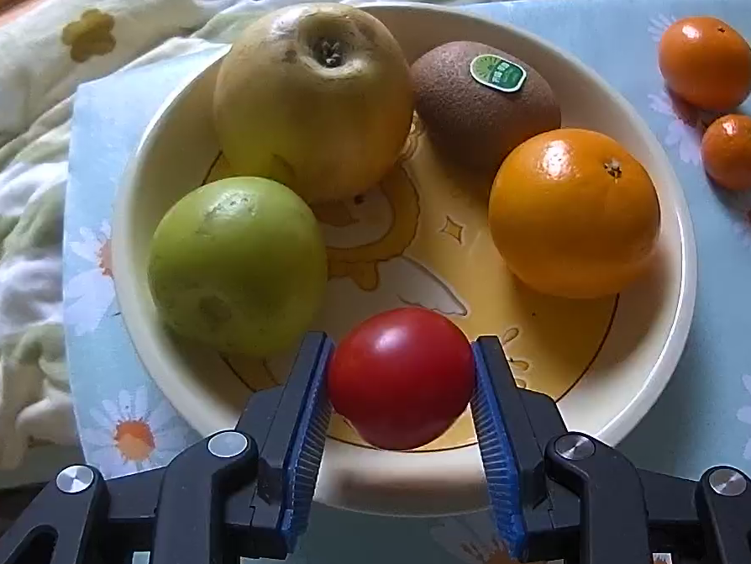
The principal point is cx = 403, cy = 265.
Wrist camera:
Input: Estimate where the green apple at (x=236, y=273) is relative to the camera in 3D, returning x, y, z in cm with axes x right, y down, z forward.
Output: (-4.3, 1.5, 12.8)
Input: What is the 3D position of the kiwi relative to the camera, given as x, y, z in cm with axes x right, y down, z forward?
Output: (2.6, -3.3, 18.4)
